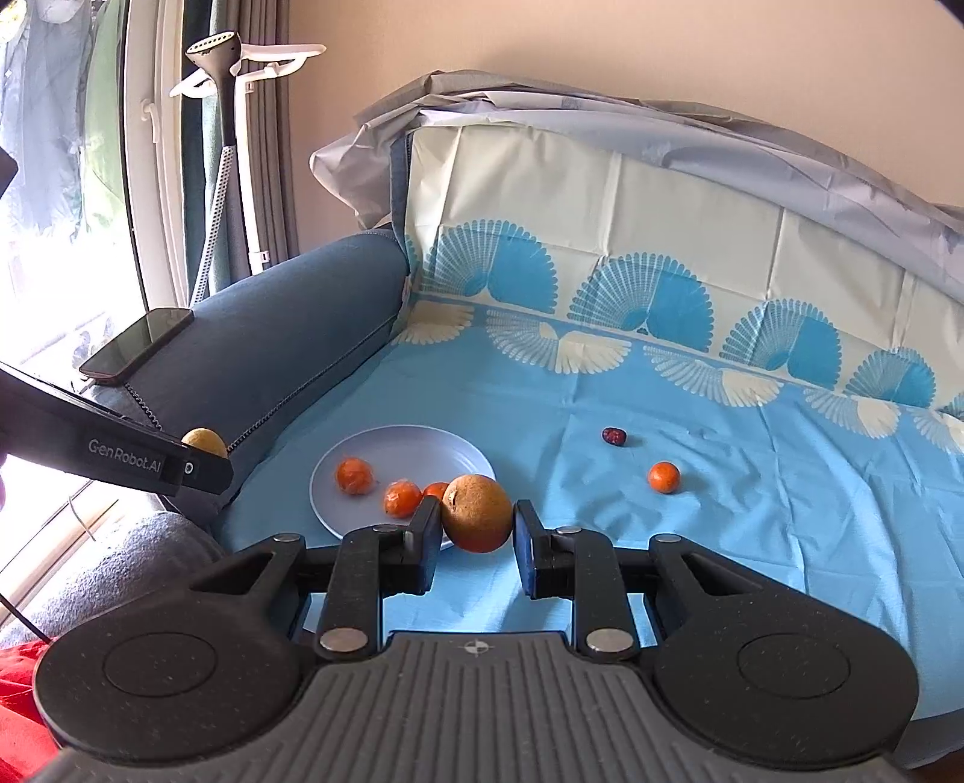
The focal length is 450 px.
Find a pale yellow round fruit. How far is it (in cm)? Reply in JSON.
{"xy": [476, 506], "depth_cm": 12.9}
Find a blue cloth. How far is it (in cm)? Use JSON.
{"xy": [835, 512], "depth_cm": 43.9}
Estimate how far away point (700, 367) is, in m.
0.74
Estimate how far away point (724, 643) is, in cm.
5.1
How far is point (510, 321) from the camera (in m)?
0.83
